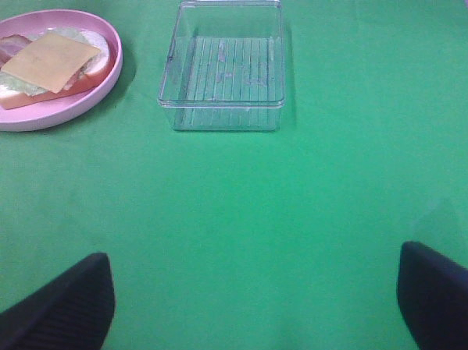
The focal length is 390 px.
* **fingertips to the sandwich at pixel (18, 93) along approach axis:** 35.5 centimeters.
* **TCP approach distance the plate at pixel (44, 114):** 32.2 centimeters.
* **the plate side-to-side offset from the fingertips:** Left 21.5 centimeters.
